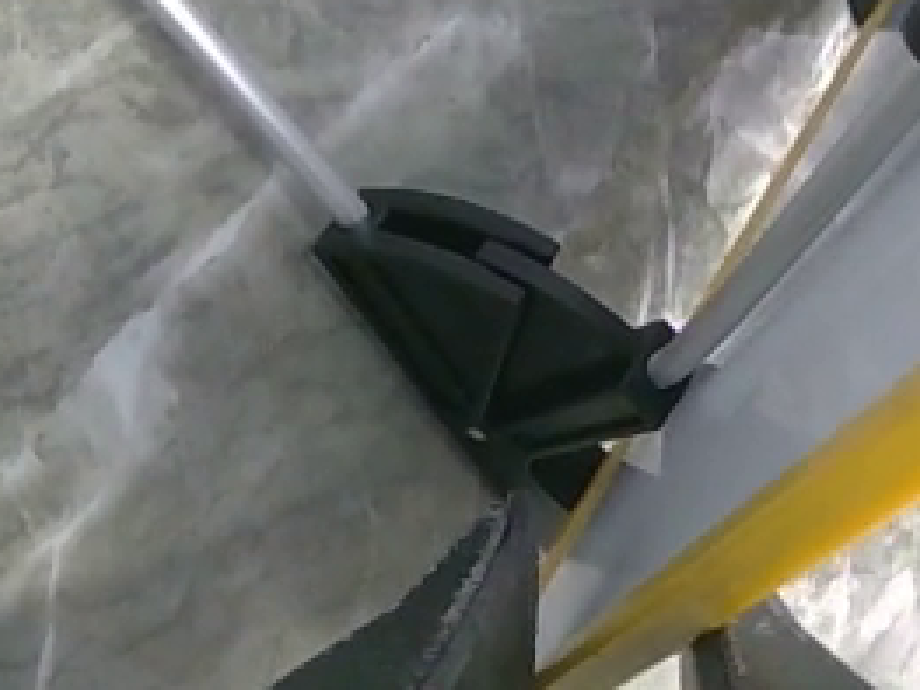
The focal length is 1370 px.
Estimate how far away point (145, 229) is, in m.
0.181
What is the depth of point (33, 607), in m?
0.170
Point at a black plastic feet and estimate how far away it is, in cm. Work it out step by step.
Location: (522, 366)
Edges: (383, 190), (613, 440)
Apparent size = sqrt((613 - 383)^2 + (440 - 190)^2) = 340 px
Physical size ≈ 5.0 cm
Depth = focal length * physical size / apparent size = 1370 * 5.0 / 340 = 20.1 cm
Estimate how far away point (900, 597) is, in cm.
33.0
